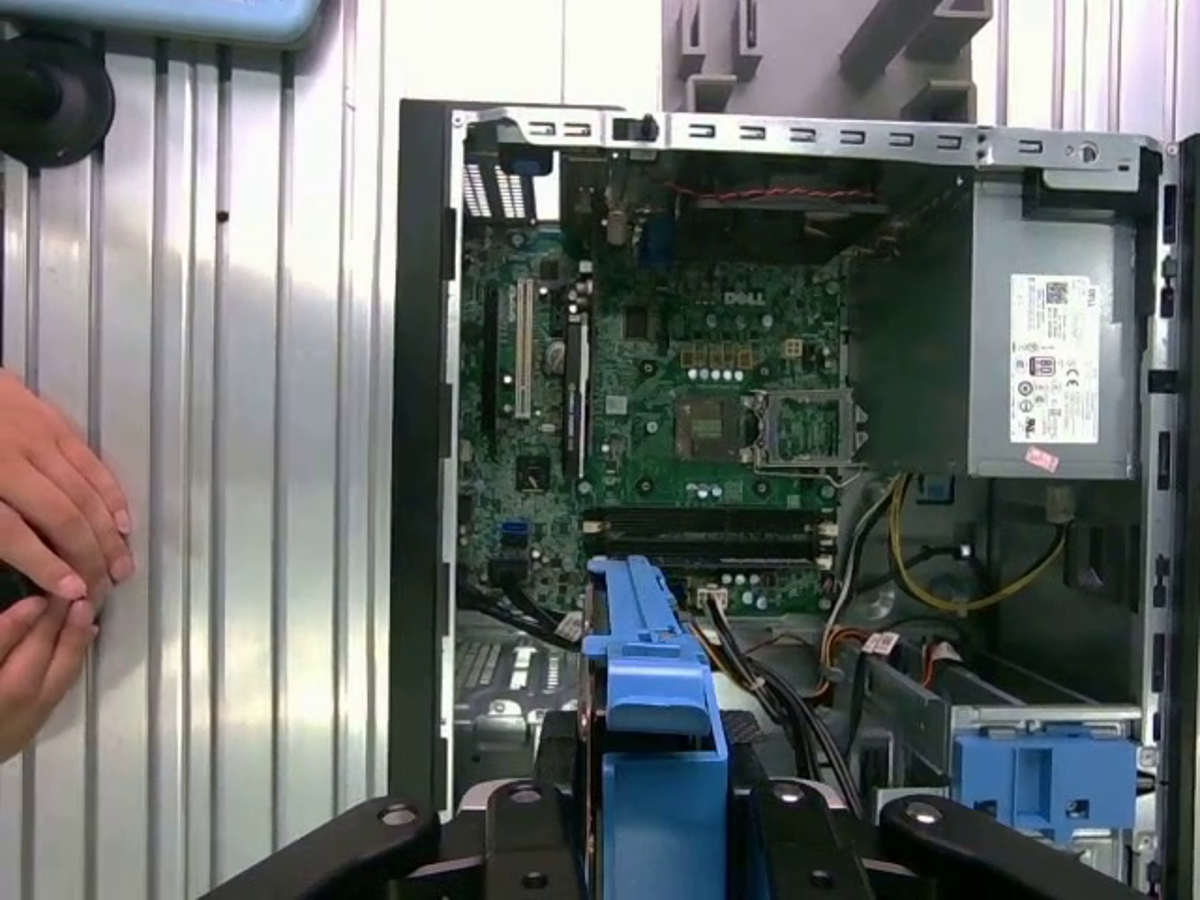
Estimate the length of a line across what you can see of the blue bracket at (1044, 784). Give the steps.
Actual size ≈ 8.5 cm
Edges: (953, 784), (1135, 784)
Apparent size = 1135 - 953 = 182 px
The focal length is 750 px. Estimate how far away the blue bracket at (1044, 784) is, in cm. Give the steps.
Depth = focal length · actual size / apparent size = 750 · 8.5 / 182 = 35.0 cm
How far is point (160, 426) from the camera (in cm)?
48.4
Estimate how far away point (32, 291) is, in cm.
48.2
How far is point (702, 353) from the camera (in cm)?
48.2
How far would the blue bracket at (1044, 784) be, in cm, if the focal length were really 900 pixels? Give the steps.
Depth = focal length · actual size / apparent size = 900 · 8.5 / 182 = 42.0 cm
